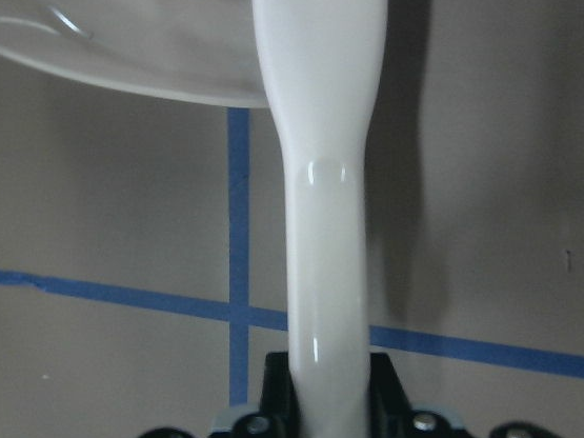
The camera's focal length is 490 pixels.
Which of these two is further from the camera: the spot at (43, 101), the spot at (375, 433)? the spot at (43, 101)
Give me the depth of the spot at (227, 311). 23.4 cm
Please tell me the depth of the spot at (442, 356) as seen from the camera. 21.2 cm
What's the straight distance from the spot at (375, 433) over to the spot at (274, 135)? 12.2 cm
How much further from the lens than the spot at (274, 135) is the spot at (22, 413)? 7.3 cm
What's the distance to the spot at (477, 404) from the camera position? 21.4 cm
